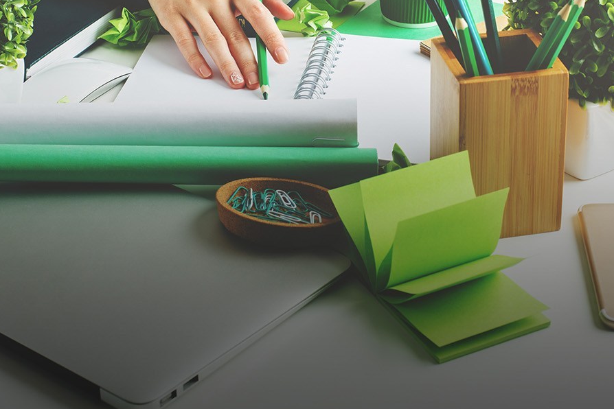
**quick check: the spiral notebook located at column 315, row 77 or the folded green paper located at column 437, row 256 closer to cam?
Options: the folded green paper | the spiral notebook**
the folded green paper

**How wide do my fingers need to spread to hold the folded green paper located at column 437, row 256?
Options: 0.065 meters | 0.105 meters | 0.040 meters | 0.169 meters**
0.105 meters

**distance from camera to the laptop located at column 88, row 277?
Options: 0.880 meters | 1.603 meters**
0.880 meters

**please estimate depth for the rolled green paper located at column 154, row 165
Options: 0.437 meters | 0.949 meters | 2.060 meters**
0.949 meters

